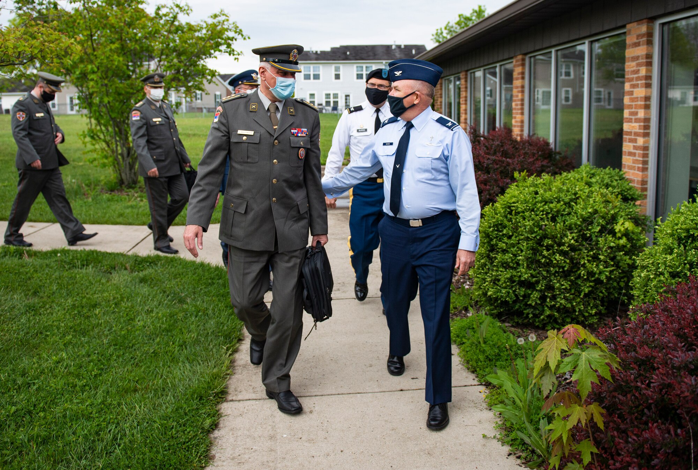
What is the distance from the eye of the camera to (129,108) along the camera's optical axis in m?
11.2

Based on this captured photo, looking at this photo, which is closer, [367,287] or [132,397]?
[132,397]

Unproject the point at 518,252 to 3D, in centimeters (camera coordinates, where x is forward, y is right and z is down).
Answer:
(481, 134, 14)

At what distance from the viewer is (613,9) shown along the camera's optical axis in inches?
270

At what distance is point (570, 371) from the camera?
411 cm

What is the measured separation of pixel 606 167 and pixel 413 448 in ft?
16.5

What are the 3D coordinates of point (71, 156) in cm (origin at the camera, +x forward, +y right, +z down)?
(1892, -864, -245)

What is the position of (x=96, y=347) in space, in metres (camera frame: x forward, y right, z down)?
(4.48, -1.86, 0.83)

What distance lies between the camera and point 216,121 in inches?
150

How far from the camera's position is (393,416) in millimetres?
3703

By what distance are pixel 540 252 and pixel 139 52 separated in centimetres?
892

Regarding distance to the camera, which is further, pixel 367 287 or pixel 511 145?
pixel 511 145

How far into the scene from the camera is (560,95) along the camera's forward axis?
870 centimetres

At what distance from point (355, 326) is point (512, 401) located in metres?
1.84

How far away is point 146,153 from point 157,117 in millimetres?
504

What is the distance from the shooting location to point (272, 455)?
3307 millimetres

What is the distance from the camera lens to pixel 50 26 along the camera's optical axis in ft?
21.0

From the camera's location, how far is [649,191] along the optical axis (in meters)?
6.38

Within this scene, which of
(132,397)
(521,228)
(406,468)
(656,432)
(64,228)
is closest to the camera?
(656,432)

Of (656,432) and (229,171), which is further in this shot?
(229,171)

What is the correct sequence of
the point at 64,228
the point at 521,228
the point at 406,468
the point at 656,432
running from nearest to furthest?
the point at 656,432, the point at 406,468, the point at 521,228, the point at 64,228

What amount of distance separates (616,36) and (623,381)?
222 inches

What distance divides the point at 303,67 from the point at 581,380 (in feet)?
189
